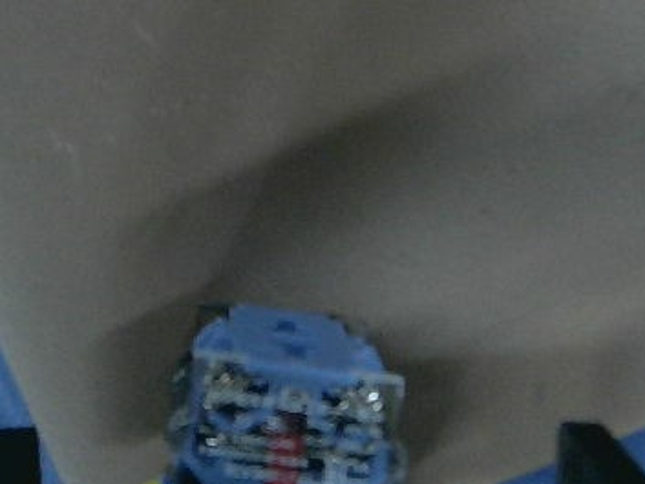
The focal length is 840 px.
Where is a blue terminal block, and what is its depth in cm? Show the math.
Location: (289, 459)
Opposite edges: (169, 437), (393, 437)
Size in pixels = 393 - 169 = 224 px
True size ≈ 3.5 cm
Depth = focal length · true size / size in pixels = 840 · 3.5 / 224 = 13.1 cm
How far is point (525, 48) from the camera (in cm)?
15.0
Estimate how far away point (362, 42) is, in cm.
14.8
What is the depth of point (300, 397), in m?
0.130
